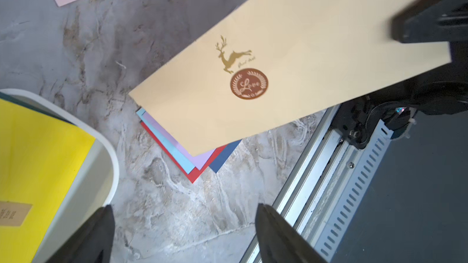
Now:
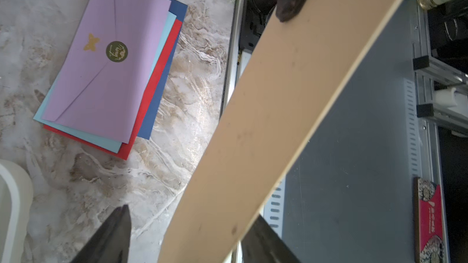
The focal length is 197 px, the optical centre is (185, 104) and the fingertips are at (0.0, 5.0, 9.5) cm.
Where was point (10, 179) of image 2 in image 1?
[114, 155]
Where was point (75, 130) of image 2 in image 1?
[162, 136]
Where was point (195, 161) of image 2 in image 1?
[246, 212]
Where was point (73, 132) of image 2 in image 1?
[160, 137]
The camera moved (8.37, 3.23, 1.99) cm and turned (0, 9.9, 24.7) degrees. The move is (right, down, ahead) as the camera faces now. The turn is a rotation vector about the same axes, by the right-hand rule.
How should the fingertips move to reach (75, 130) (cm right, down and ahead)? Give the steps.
Same point in image 1: (162, 136)
Lens distortion: small
Without the rotation = (162, 136) rotated by (0, -9.9, -24.7) degrees = (144, 151)
Parallax in x = 144 - 75 = 69 px
Pixels from centre = 144 - 185 = -41 px
Depth = (focal length * move right - pixels from centre * move ahead) / parallax = (197 * 8.37 - (-41) * 1.99) / 69 = (1648.89 - (-81.59)) / 69 = 1730.48 / 69 = 25.1 cm
Right of the camera ≈ -14.0 cm
Down from the camera ≈ 3.1 cm
Offset = (right, down, depth) - fingertips = (-14.0, 3.1, 25.1) - (0.0, 5.0, 9.5) = (-14.0, -1.9, 15.6) cm
Is that point where the fingertips would close? no
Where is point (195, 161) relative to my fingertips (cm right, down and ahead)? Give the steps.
Same point in image 1: (246, 212)
Lens distortion: small
Without the rotation = (246, 212) rotated by (0, -9.9, -24.7) degrees = (248, 180)
Parallax in x = 248 - 195 = 53 px
Pixels from centre = 248 - 185 = 63 px
Depth = (focal length * move right - pixels from centre * move ahead) / parallax = (197 * 8.37 - 63 * 1.99) / 53 = (1648.89 - 125.37) / 53 = 1523.52 / 53 = 28.7 cm
Right of the camera ≈ 1.5 cm
Down from the camera ≈ 7.8 cm
Offset = (right, down, depth) - fingertips = (1.5, 7.8, 28.7) - (0.0, 5.0, 9.5) = (1.5, 2.8, 19.2) cm
Is that point where the fingertips would close? no
